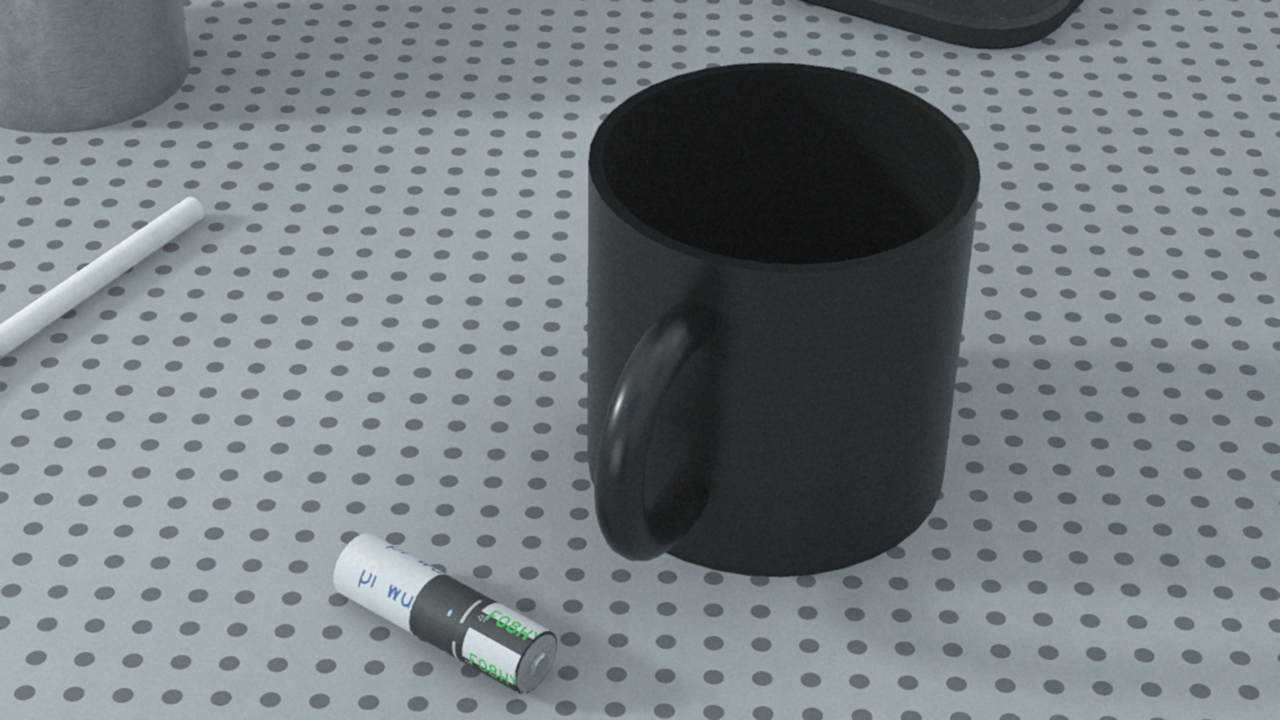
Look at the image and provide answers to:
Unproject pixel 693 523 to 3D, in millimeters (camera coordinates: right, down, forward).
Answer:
(11, 35, 495)

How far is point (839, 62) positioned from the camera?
688 mm

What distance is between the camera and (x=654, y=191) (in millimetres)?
529

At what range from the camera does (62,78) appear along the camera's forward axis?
0.639m

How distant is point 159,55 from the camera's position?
0.655 meters

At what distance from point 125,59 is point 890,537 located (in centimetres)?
26.7

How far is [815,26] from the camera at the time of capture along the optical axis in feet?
2.312

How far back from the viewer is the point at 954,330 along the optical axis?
496 millimetres

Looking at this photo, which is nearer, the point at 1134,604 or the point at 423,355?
the point at 1134,604

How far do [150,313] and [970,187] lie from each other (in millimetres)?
216

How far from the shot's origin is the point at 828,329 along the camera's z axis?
18.43 inches

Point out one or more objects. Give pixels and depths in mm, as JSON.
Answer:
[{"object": "battery", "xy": [446, 613], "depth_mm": 479}]

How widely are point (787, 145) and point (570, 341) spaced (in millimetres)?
79

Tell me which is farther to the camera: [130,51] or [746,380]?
[130,51]

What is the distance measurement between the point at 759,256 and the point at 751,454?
8.0 centimetres

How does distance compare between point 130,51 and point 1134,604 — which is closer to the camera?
point 1134,604

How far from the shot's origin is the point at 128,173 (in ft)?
2.078

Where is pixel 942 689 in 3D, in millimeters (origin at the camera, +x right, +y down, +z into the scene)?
(63, 68, 481)
